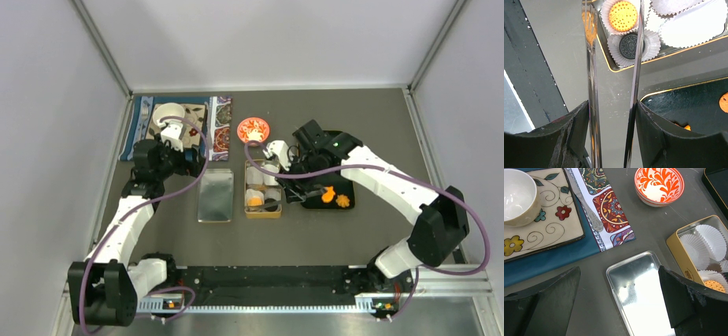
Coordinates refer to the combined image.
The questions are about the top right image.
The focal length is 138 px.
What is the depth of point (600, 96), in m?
0.303
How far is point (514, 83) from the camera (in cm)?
33.8
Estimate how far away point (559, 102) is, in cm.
33.0
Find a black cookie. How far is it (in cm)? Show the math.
Position in the image: (630, 43)
Edge pixels: (626, 58), (629, 33)
Size in the image = √((629 - 626)² + (58 - 33)²) = 25 px
Physical size ≈ 4.2 cm
Distance = focal length × physical size / size in the image = 138 × 4.2 / 25 = 23.2 cm
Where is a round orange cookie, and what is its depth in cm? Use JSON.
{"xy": [623, 15], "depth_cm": 22.6}
